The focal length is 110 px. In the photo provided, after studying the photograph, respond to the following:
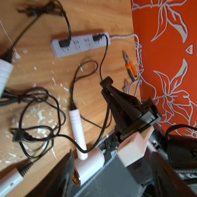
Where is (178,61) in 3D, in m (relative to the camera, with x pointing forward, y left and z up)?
(0.523, -0.417, 0.180)

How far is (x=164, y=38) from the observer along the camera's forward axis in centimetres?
54.2

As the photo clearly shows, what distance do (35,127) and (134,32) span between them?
69.2 cm

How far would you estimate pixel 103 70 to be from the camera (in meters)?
0.470

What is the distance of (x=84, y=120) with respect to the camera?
1.422 feet

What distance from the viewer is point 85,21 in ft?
1.319

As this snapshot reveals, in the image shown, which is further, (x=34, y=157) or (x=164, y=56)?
(x=164, y=56)

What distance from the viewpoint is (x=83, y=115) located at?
427 mm

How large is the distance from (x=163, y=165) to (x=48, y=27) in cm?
39.7

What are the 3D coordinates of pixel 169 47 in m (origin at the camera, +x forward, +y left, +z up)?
(0.536, -0.377, 0.255)

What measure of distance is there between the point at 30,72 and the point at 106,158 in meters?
0.440

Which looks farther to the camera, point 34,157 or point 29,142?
point 34,157

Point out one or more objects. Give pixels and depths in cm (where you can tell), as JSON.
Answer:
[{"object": "power strip", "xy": [80, 44], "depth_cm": 36.9}, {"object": "black cord", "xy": [103, 59]}]

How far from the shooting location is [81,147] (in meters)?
0.385

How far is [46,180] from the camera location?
0.071 m

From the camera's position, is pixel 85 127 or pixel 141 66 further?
pixel 141 66

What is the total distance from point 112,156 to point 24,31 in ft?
1.810

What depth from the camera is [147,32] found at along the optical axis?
59.8cm
